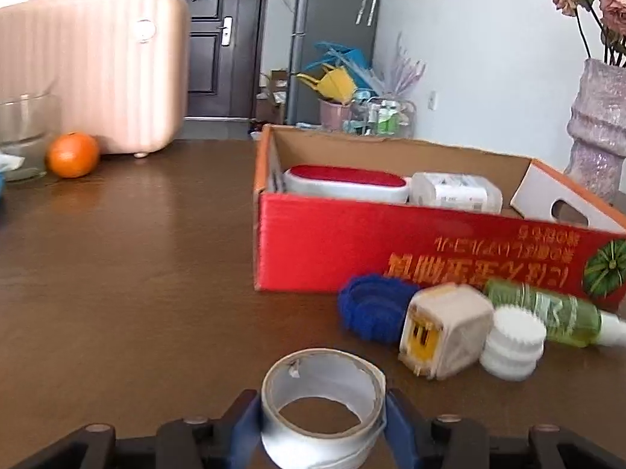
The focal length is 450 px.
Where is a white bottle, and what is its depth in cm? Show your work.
Pixel: (454, 192)
Endpoints: (409, 186), (502, 197)
Apparent size = √((502 − 409)² + (197 − 186)²) = 94 px
True size ≈ 9.7 cm
Depth = focal length × true size / apparent size = 450 × 9.7 / 94 = 46.4 cm
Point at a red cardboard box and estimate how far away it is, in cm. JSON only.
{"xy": [448, 243], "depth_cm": 29.7}
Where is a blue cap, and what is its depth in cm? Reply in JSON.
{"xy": [373, 306], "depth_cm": 27.1}
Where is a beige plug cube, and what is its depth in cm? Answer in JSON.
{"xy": [445, 330], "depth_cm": 22.8}
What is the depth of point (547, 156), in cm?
112.1
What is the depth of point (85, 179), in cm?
46.7
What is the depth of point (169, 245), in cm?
34.7
